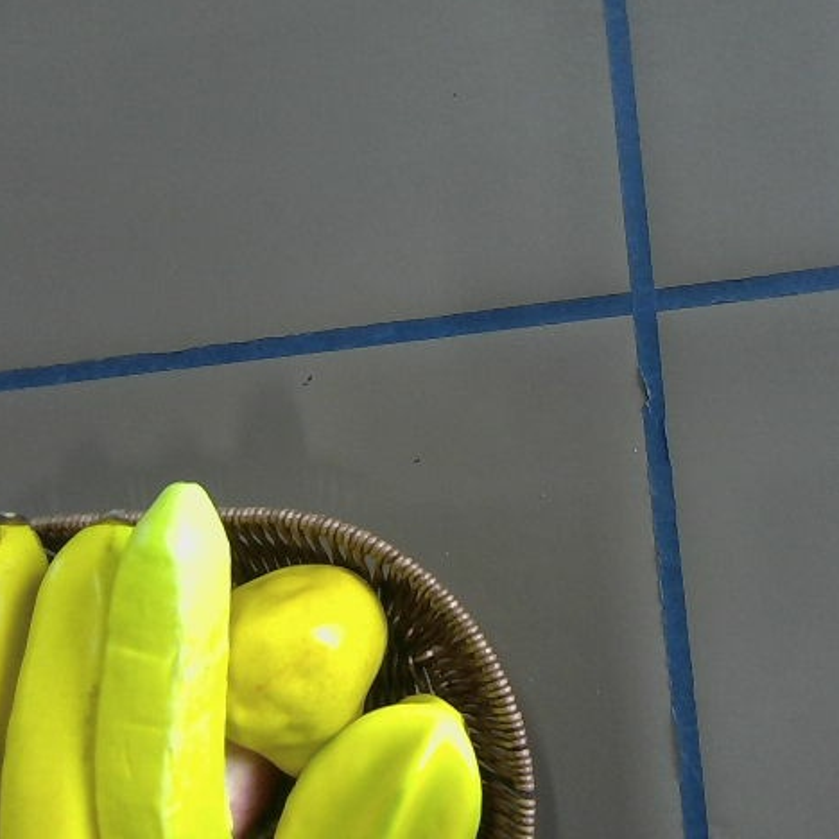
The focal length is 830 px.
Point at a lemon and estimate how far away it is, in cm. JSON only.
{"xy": [307, 622], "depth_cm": 30.7}
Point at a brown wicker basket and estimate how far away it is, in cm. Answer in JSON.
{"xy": [441, 655], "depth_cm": 35.4}
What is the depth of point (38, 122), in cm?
41.9
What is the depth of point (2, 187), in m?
0.421
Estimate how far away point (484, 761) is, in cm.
33.8
